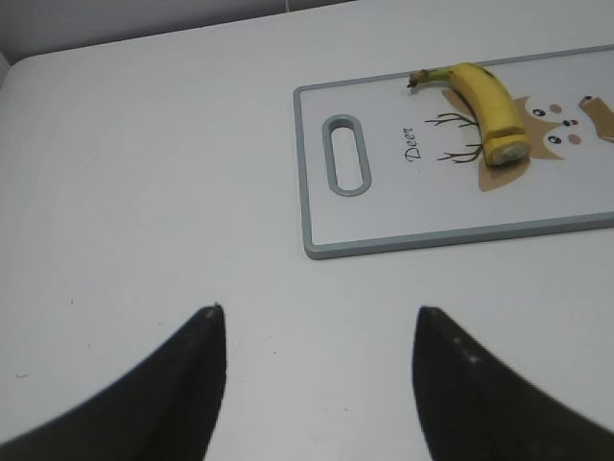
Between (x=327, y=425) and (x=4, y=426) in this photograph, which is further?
(x=4, y=426)

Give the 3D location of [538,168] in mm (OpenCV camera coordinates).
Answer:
(206, -42, 427)

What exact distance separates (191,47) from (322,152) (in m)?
0.278

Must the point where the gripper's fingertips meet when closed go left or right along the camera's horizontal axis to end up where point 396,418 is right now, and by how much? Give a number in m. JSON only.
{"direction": "right", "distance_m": 0.057}

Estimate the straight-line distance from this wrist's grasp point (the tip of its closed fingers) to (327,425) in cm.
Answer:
22.9

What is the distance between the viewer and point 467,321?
0.353m

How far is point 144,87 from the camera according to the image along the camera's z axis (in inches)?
22.99

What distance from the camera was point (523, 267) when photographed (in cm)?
37.5

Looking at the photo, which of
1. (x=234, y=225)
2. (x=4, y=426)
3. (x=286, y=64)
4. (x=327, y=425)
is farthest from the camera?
(x=286, y=64)

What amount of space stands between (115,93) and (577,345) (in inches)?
21.65

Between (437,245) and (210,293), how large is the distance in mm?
194

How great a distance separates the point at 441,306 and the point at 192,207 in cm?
24.6

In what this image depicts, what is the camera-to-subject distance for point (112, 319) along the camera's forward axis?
0.390 metres

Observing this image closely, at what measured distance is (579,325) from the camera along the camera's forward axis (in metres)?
0.342

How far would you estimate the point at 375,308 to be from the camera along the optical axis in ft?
1.207

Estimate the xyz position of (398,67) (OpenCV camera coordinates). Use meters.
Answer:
(0.104, -0.171, 0.549)

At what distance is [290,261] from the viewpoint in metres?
0.404

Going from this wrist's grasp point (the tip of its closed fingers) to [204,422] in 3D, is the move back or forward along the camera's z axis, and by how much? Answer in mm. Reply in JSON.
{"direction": "back", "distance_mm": 18}

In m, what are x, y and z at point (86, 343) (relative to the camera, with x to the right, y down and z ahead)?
(-0.178, 0.102, 0.380)

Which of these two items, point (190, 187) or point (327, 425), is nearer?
point (327, 425)

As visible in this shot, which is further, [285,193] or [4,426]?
[285,193]

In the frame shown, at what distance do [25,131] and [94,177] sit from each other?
0.139m

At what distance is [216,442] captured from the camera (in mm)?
323

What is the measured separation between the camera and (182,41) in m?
0.638

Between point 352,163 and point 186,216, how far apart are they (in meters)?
0.168

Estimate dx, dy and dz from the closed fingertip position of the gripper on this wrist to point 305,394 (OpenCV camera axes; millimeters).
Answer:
(-5, 94, 215)

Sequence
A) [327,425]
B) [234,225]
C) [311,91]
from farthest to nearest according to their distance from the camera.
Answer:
[311,91] > [234,225] > [327,425]
